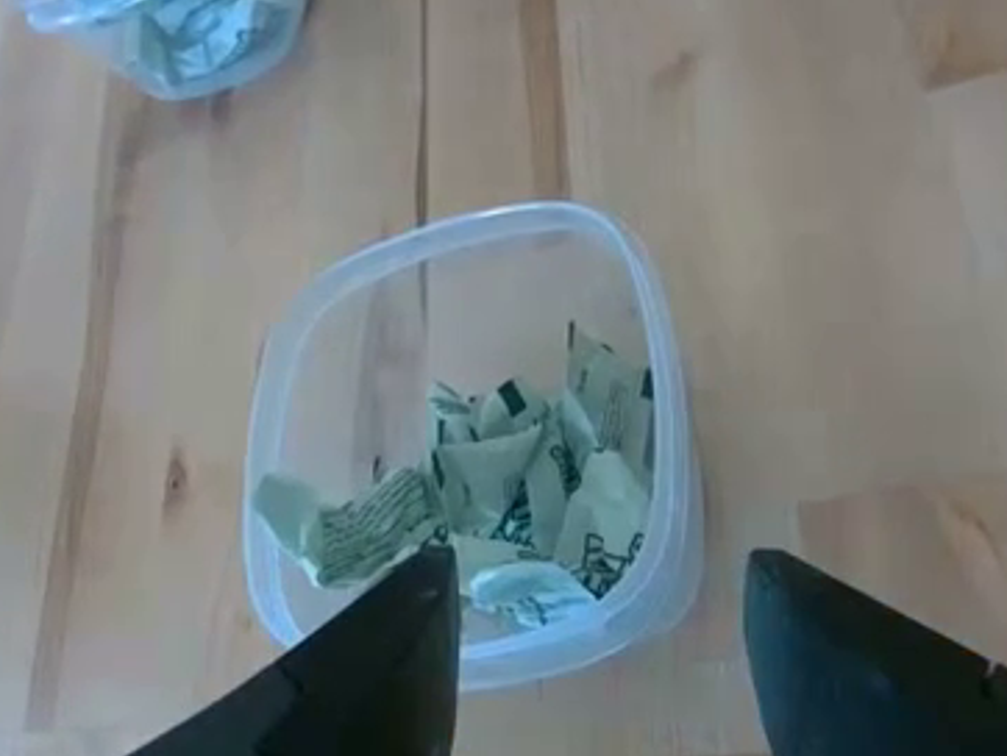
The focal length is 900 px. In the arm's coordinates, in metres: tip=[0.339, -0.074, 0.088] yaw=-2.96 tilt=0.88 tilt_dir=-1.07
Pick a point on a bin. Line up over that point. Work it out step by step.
Bin: at (468, 440)
Spot straight below the gripper: (727, 706)
Gap right in the picture ≈ -0.041 m
Gap up in the picture ≈ 0.049 m
Picture right, in the arm's axes = (cos(yaw), sin(yaw)) = (cos(-2.96), sin(-2.96)) = (-0.984, -0.181)
Picture up, in the arm's axes = (-sin(yaw), cos(yaw)) = (0.181, -0.984)
Move = gap right * picture right + gap up * picture up = -0.041 * (-0.984, -0.181) + 0.049 * (0.181, -0.984) = (0.049, -0.041) m
New position = tip + move = (0.339, -0.074) + (0.049, -0.041) = (0.388, -0.115) m
Distance to move = sqrt(0.049^2 + (-0.041)^2) = 0.064 m
Lined up before the move (within 0.02 m)? 0.064 >= 0.02, so no
